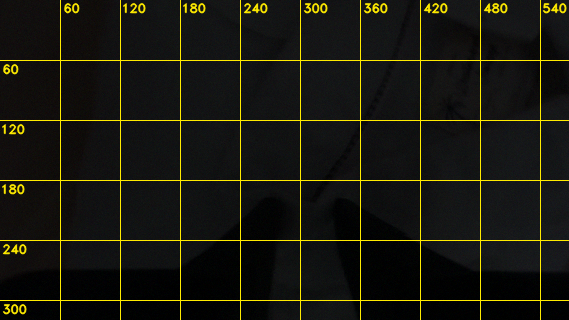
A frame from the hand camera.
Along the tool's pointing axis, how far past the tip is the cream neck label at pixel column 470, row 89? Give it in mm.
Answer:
20 millimetres.
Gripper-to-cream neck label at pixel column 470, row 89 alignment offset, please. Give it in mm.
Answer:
Right 63 millimetres, then up 44 millimetres.
